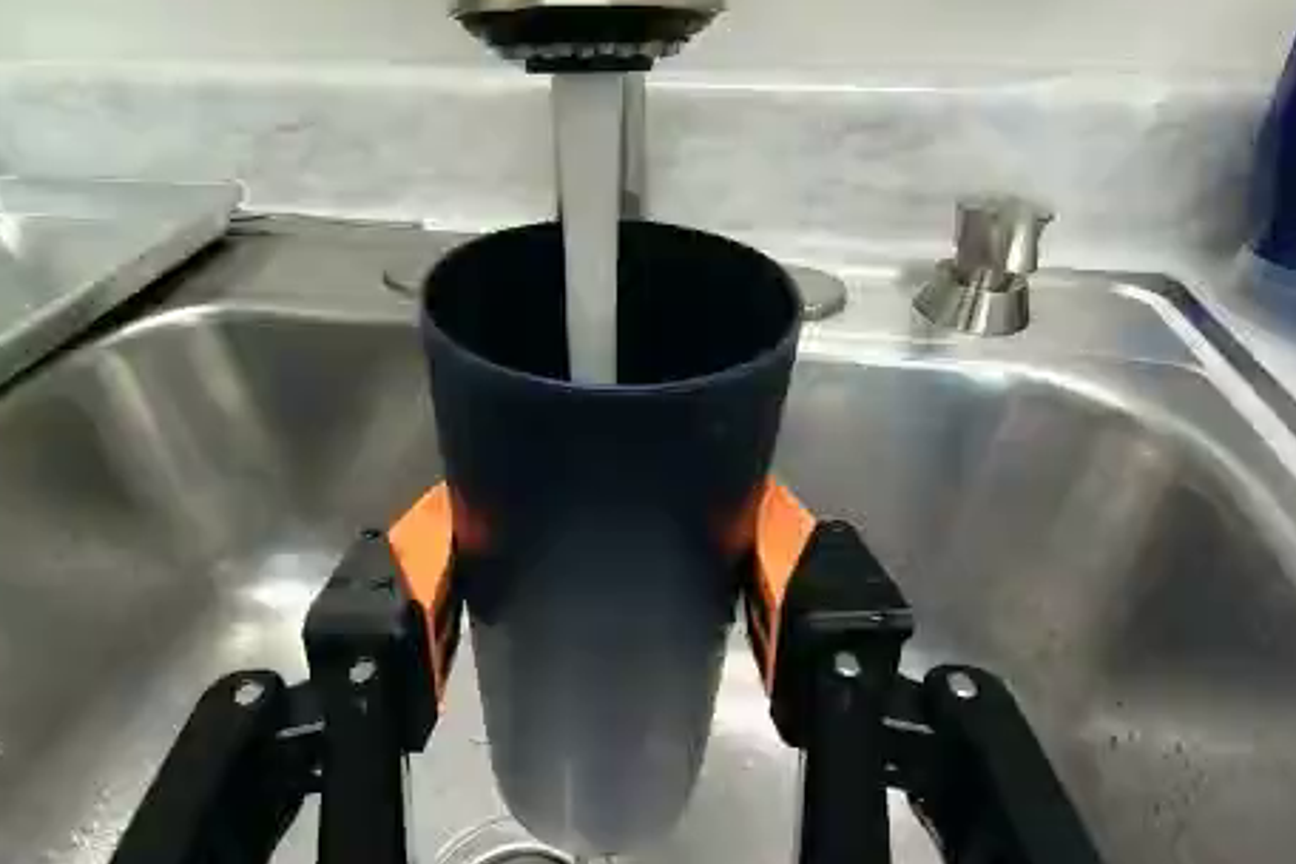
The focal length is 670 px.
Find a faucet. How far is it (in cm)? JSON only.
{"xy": [973, 294], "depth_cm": 33.1}
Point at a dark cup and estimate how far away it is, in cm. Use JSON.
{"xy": [606, 498], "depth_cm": 10.8}
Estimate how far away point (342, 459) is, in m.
0.410
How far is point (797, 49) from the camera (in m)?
0.393
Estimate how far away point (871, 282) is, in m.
0.374
